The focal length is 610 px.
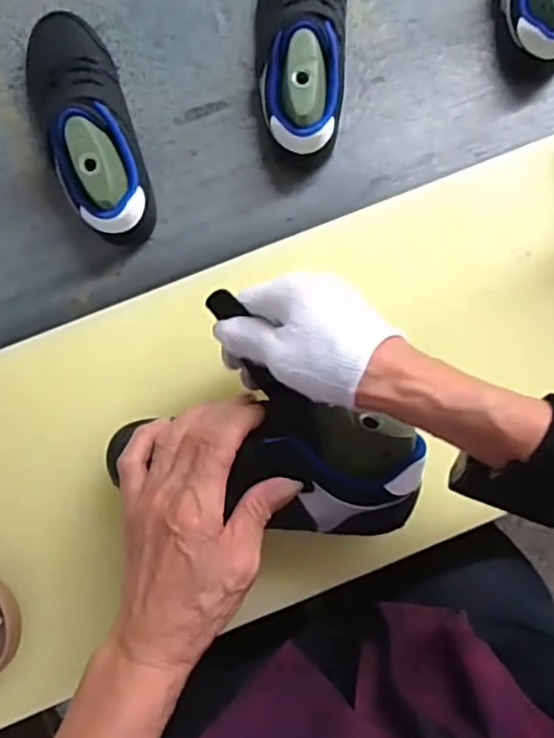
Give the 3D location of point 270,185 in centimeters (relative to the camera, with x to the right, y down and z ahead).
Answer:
(-0.5, -16.9, 55.5)

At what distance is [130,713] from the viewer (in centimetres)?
33.4

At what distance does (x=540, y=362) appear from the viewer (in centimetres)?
48.8

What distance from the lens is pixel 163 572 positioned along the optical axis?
0.360 meters

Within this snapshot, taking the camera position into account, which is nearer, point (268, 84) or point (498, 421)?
point (498, 421)

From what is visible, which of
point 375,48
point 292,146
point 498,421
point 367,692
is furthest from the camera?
point 375,48

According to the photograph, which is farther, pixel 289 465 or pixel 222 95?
pixel 222 95

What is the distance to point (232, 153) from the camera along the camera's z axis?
56.4cm

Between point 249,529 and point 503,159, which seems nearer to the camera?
point 249,529

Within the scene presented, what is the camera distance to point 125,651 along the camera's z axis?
354 millimetres

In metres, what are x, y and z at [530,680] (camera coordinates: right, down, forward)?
(0.189, 0.231, 0.452)

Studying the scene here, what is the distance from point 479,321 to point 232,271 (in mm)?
209

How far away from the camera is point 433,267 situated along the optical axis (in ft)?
1.625

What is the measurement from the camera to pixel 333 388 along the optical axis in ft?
1.129

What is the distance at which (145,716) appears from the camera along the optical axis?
33.6 centimetres

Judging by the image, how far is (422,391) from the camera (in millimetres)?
326

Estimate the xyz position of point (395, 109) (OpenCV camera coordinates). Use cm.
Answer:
(11.2, -24.4, 55.7)

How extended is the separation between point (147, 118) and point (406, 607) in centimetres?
49.0

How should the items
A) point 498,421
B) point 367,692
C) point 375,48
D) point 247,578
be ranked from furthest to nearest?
point 375,48
point 367,692
point 247,578
point 498,421

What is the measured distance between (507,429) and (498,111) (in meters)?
0.367

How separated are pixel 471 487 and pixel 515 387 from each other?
0.150 meters

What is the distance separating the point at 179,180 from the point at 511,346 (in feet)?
1.086

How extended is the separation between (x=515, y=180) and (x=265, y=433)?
287mm
